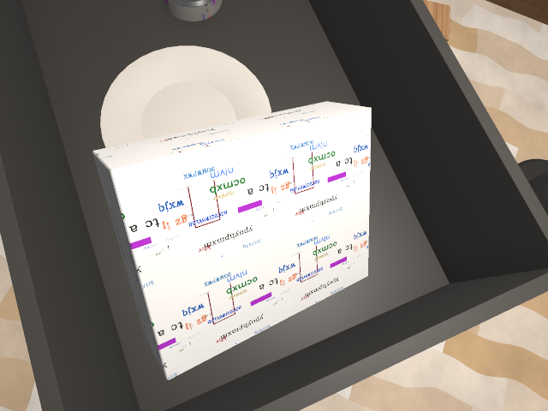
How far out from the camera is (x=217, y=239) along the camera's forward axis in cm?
27.1

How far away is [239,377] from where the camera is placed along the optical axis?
1.362 feet

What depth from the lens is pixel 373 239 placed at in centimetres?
47.5

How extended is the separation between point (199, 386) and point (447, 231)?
321mm

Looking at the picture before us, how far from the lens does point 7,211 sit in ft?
0.90

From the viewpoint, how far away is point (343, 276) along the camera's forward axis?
1.184 ft

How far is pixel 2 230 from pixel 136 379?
0.22 meters

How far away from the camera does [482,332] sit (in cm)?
46.0

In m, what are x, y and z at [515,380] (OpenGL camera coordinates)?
(0.279, -0.203, -0.448)

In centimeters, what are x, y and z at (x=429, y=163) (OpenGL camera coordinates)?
(17.1, 4.7, -42.7)

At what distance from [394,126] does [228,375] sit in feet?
1.12

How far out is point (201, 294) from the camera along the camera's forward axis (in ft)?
0.91

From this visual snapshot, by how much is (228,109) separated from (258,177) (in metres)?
0.25

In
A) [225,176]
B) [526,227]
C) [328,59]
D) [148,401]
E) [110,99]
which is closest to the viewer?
[225,176]

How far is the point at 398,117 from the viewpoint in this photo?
0.45 m

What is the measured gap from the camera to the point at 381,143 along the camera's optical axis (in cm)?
50.8

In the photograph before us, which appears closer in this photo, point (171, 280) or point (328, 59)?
point (171, 280)

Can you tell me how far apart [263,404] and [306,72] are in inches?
16.51

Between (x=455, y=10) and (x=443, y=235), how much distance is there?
0.37 meters

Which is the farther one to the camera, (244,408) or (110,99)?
(110,99)

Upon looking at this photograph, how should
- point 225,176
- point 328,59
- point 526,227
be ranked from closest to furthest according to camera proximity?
1. point 225,176
2. point 526,227
3. point 328,59

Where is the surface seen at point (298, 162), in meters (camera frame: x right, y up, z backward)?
(0.018, 0.032, -0.290)

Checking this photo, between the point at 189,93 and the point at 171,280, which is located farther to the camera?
the point at 189,93
